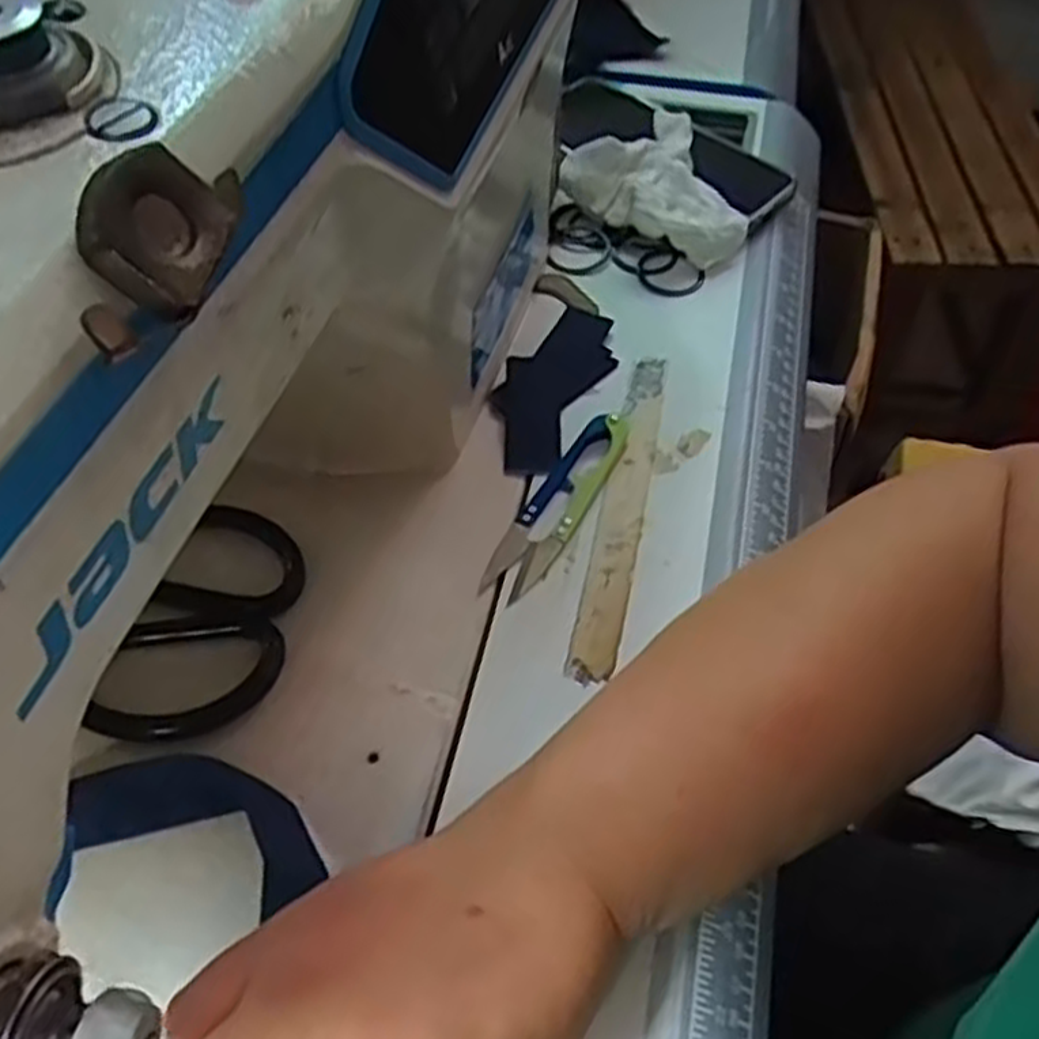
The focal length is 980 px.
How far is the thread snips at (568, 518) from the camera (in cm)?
41.0
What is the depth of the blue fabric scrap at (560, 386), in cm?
45.4
